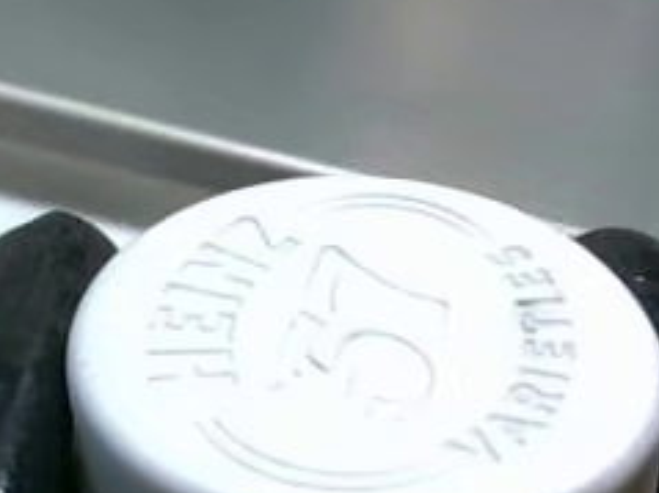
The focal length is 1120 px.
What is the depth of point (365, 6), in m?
0.31
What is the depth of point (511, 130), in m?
0.32
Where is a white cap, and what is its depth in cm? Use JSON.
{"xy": [373, 403], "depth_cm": 6.4}
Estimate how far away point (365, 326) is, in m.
0.07
